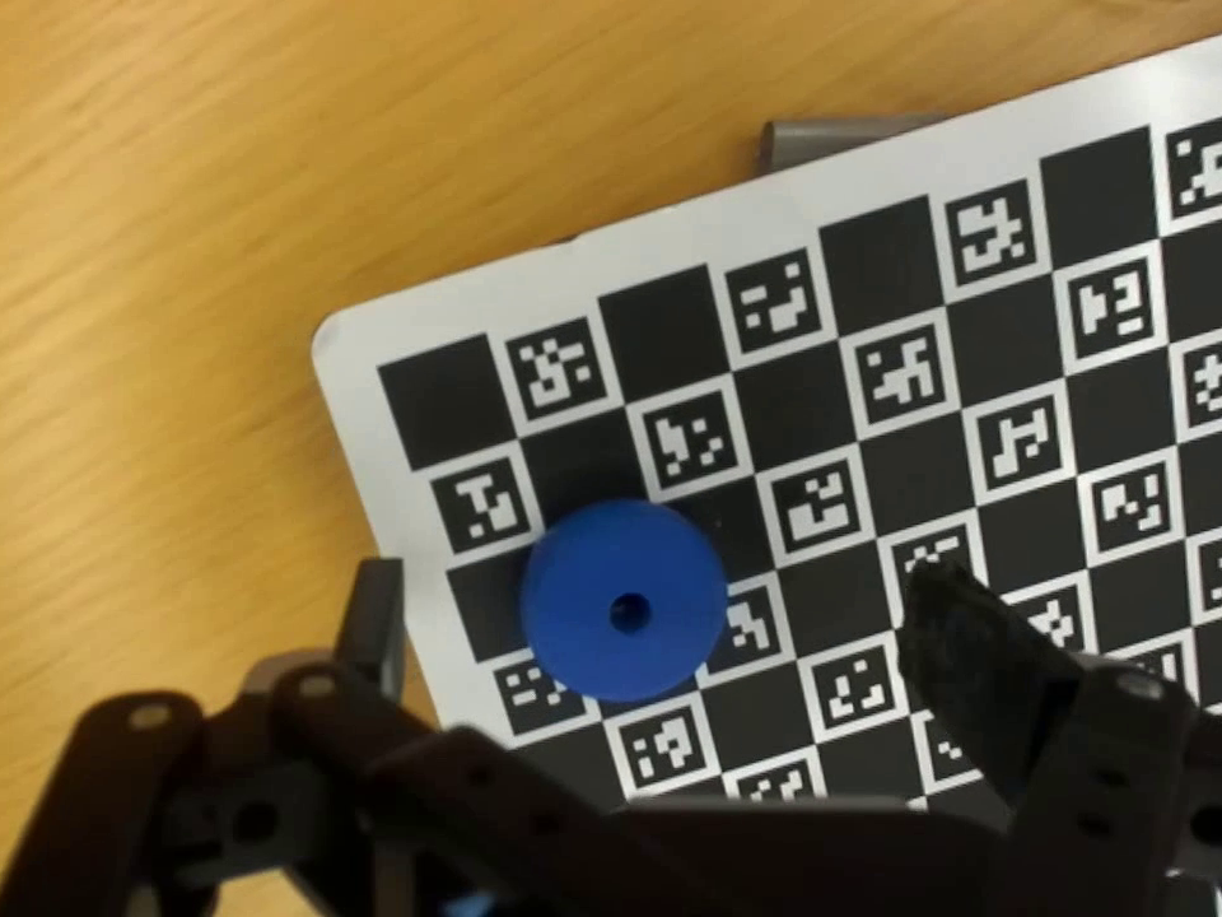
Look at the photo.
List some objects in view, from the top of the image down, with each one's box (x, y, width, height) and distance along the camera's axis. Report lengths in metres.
- gray metal bar: [756, 113, 190, 61], 0.170 m
- blue round disc: [519, 501, 208, 201], 0.174 m

